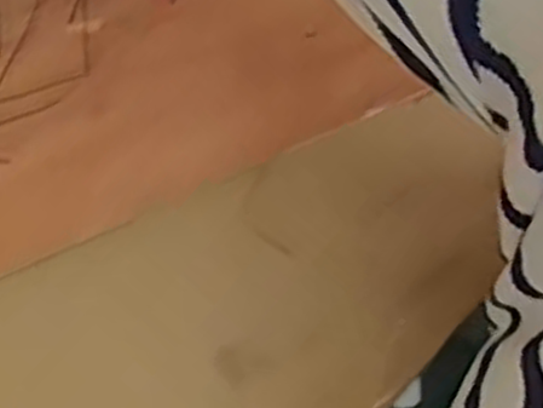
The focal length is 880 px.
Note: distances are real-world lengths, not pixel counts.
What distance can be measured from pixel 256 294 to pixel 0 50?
20.3 cm

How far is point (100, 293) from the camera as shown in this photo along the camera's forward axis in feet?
1.547

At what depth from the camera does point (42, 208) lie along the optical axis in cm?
47.8

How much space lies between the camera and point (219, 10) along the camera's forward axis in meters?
0.493

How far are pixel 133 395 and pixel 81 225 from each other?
0.096 metres

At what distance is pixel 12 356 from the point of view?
0.463 metres

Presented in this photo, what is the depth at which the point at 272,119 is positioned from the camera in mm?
489

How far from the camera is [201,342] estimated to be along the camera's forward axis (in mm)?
473

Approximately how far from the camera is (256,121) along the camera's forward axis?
0.489 m

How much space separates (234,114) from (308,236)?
78mm

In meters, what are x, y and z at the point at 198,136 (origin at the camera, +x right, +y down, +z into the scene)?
(-0.041, -0.037, 0.484)

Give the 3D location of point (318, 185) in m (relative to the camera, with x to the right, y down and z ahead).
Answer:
(0.024, -0.010, 0.486)

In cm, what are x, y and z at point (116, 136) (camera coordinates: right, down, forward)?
(-8.6, -3.7, 48.5)

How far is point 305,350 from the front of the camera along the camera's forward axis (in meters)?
0.478

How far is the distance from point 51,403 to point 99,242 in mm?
90

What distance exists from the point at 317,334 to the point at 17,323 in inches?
6.40

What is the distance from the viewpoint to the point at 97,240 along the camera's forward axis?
0.476 m

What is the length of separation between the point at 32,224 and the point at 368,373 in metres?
0.200
